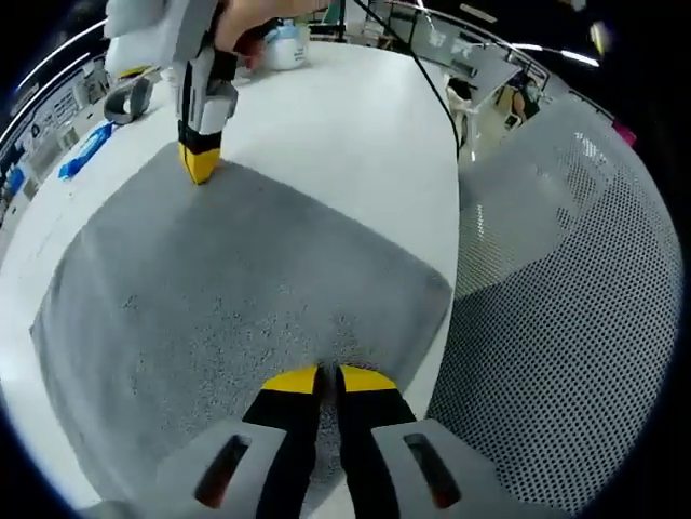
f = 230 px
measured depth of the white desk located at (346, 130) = 25.1 centimetres
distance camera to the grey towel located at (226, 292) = 13.7 centimetres
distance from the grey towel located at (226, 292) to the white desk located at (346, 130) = 23.3 centimetres
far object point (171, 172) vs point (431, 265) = point (171, 172)
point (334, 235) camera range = 16.8 centimetres
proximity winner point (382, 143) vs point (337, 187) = point (337, 187)
